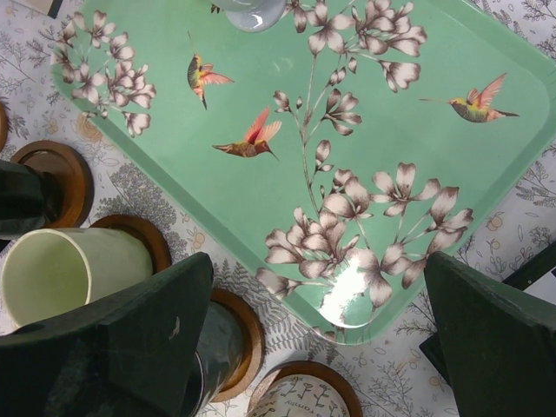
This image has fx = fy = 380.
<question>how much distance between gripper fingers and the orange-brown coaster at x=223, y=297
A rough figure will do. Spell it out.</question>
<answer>Twenty-five centimetres.</answer>
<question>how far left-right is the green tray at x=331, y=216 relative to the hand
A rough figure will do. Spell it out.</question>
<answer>One centimetre to the right.</answer>
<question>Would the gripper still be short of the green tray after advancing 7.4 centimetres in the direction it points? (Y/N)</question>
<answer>Y.</answer>
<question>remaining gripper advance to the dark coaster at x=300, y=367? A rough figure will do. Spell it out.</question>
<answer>Three centimetres.</answer>
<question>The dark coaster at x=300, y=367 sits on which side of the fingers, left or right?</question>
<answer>Left.</answer>
